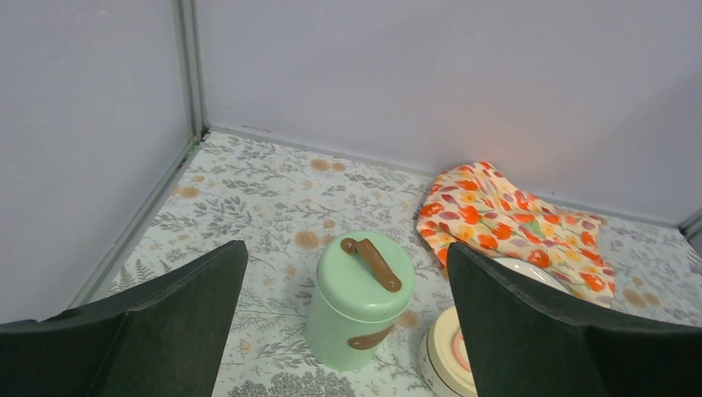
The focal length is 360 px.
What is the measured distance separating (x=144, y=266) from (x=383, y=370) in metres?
0.36

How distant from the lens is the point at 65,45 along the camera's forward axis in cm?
38.4

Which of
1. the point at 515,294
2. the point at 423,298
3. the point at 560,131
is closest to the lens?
the point at 515,294

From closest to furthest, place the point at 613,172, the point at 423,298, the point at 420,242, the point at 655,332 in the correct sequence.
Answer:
the point at 655,332
the point at 423,298
the point at 420,242
the point at 613,172

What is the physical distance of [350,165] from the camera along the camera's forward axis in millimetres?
759

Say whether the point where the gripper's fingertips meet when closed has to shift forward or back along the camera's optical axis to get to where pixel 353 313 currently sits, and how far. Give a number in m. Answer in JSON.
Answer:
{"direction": "forward", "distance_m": 0.203}

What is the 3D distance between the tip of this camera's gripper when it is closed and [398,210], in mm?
547

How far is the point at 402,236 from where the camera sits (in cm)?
64.1

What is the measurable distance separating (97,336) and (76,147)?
48.2 cm

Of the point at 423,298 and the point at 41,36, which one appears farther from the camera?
the point at 423,298

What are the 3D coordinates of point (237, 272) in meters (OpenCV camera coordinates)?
(-0.045, 0.027, 0.137)

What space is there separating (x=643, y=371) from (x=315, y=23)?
66.2 centimetres

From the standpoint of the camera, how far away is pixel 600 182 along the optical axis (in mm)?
804

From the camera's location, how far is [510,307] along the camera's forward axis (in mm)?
92

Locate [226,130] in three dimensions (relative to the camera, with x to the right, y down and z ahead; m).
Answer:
(-0.270, -0.155, 0.760)

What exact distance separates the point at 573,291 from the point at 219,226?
592 mm

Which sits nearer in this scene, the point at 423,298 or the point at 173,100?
the point at 423,298

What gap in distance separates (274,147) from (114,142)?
1.000 feet

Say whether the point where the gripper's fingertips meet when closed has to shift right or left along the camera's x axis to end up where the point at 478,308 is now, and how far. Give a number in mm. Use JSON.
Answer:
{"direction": "right", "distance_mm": 43}

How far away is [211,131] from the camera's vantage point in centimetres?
75.8

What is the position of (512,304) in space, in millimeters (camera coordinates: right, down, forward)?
(41, 26, 91)

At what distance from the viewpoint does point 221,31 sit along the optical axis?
2.086 ft

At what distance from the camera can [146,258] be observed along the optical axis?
510 mm

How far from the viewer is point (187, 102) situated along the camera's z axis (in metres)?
0.71

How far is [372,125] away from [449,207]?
238 millimetres

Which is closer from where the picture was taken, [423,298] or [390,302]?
[390,302]

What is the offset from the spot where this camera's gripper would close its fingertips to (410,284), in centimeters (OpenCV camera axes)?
(6.3, 6.8, 22.6)
